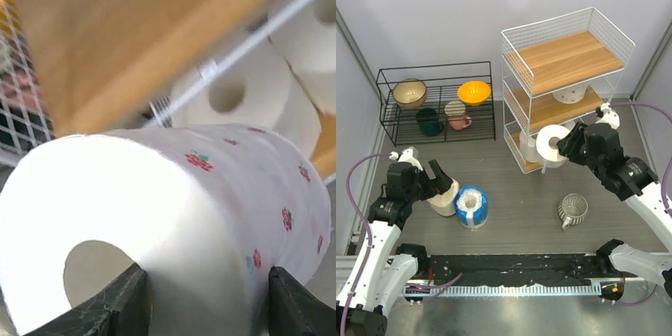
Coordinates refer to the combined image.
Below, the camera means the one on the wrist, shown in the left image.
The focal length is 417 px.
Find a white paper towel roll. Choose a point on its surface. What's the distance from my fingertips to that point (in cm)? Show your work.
Where the fingertips would meet: pixel (210, 275), depth ≈ 14.9 cm
White paper towel roll: pixel (195, 247), depth ≈ 12.0 cm
Ahead = object depth − fingertip depth = 12.0 − 14.9 = -2.9 cm
Right of the fingertips ≈ -0.4 cm
Down from the fingertips ≈ -1.2 cm
Total distance = √(ahead² + right² + down²) = √((-2.9)² + (-0.4)² + (-1.2)²) = 3.2 cm
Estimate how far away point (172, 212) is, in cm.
12.0
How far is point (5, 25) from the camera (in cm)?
39.6
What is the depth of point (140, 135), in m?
0.13
